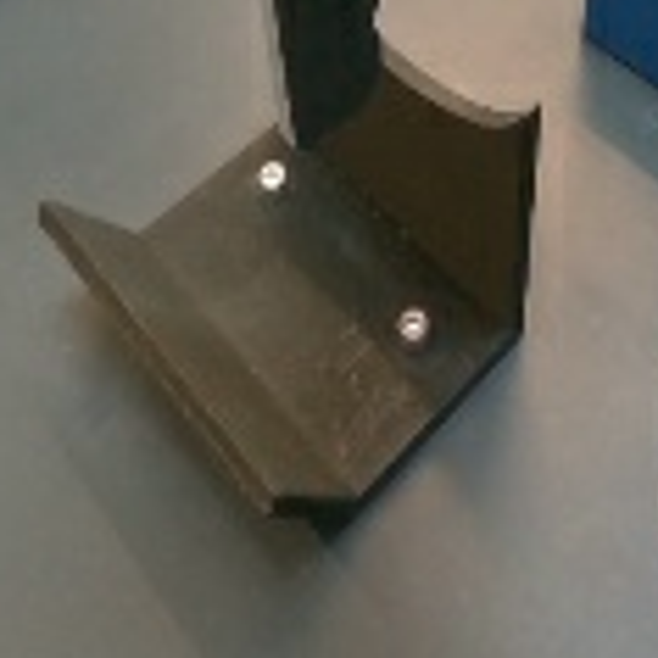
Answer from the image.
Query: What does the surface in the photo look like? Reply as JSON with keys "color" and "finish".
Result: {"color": "grey", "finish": "smooth and plain"}
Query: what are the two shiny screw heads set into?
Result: the base of the dark bracket
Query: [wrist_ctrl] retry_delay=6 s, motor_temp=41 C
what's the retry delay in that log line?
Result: 6 s
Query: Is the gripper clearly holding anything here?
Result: No, I can't see it clearly holding anything.
Query: Can you see whether the spot at (186, 25) or the fixture seen at (320, 298) is farther from the camera?
Result: The spot at (186, 25)
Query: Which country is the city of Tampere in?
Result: Tampere is in Finland.
